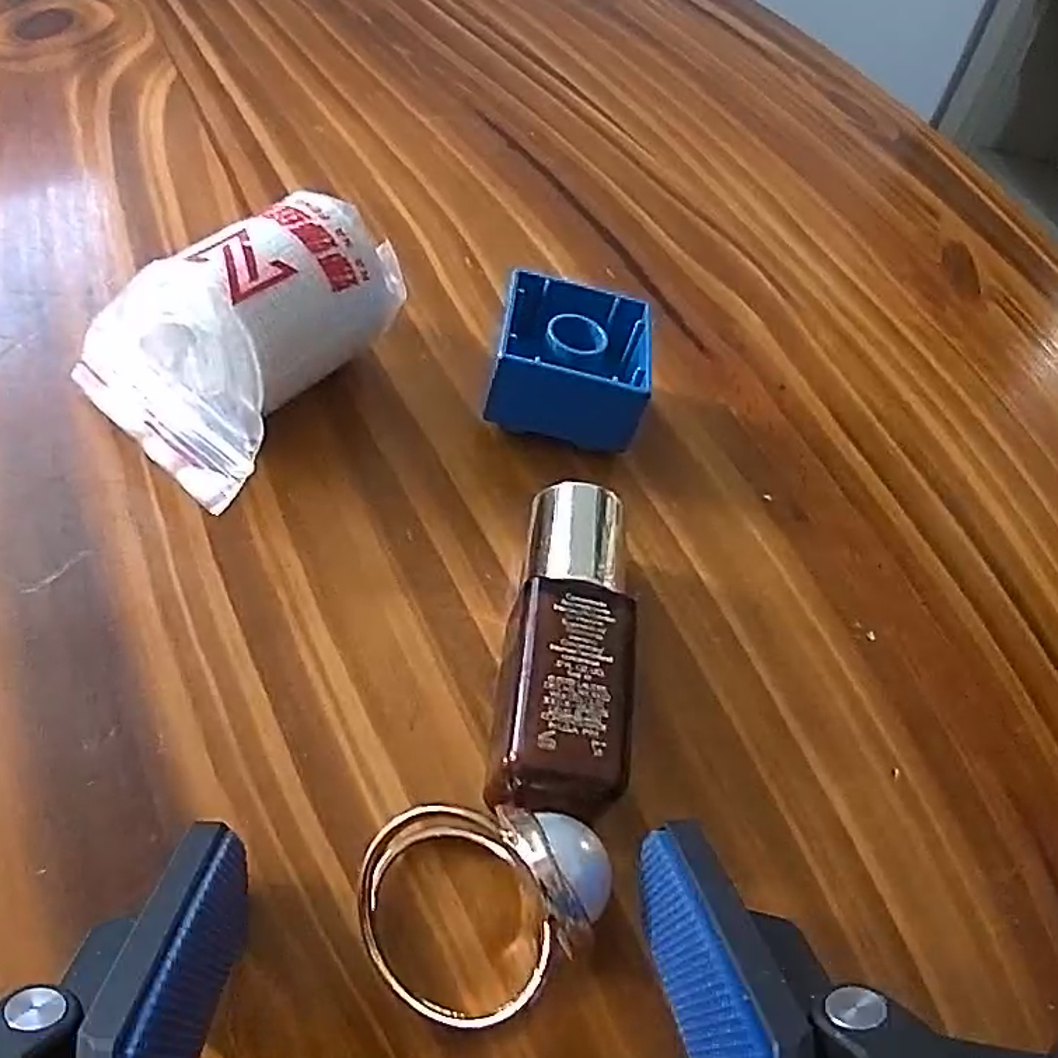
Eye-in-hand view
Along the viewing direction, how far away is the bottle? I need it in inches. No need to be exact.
5
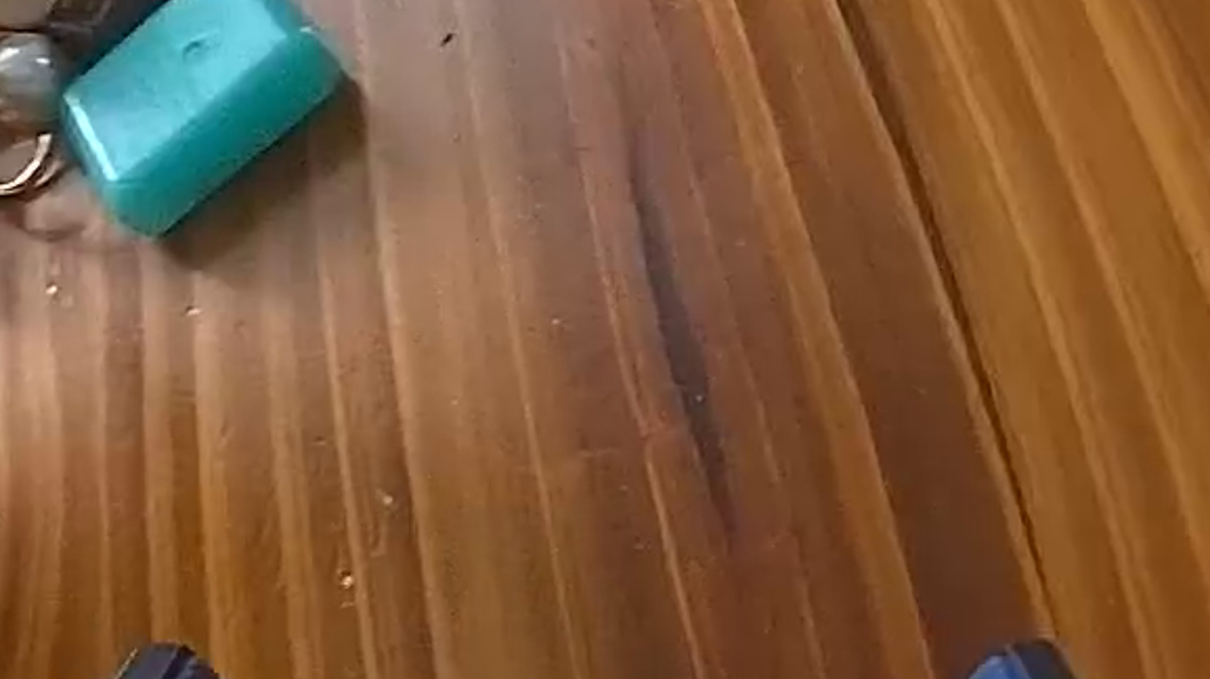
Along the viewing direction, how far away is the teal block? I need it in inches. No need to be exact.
9
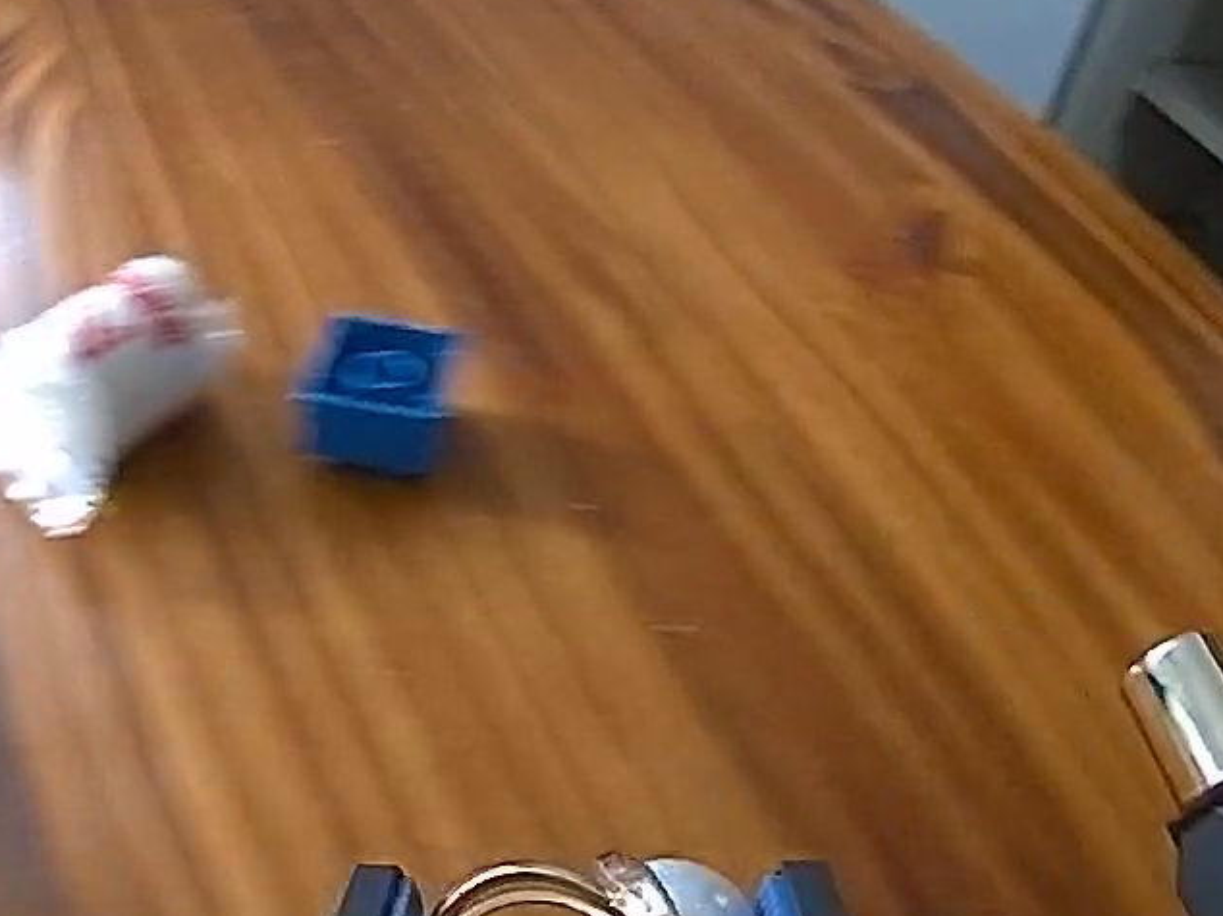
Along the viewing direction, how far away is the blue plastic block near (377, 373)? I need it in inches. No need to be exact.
11
